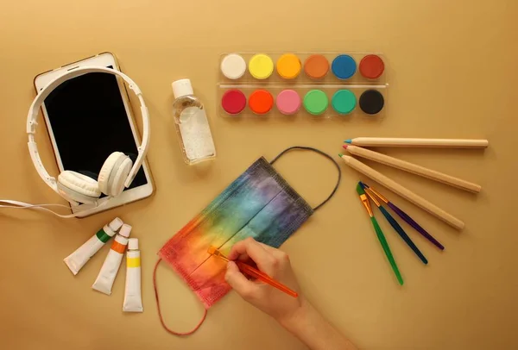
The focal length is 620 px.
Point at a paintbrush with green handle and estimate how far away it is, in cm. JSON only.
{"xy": [379, 234], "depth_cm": 78.4}
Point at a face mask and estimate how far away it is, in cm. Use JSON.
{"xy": [234, 224], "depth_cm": 78.5}
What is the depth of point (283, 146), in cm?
78.5
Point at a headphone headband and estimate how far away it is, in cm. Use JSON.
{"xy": [54, 85], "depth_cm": 74.6}
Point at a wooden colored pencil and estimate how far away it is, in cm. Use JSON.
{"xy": [417, 142], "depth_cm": 77.3}
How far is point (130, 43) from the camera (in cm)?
77.8
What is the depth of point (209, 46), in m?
0.780
